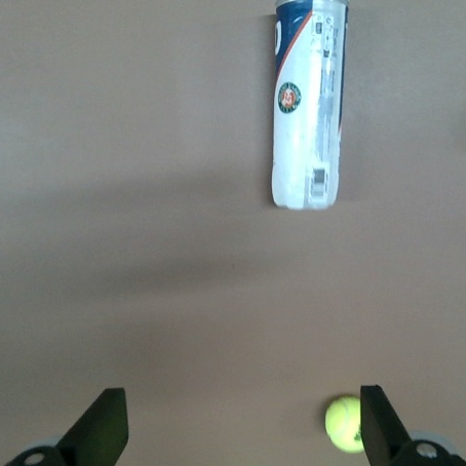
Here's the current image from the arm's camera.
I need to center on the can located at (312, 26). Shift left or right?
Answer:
right
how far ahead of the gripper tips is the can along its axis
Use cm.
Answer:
around 24.2 cm
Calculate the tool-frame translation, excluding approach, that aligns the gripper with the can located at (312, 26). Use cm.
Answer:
5.3 cm to the right / 24.5 cm up
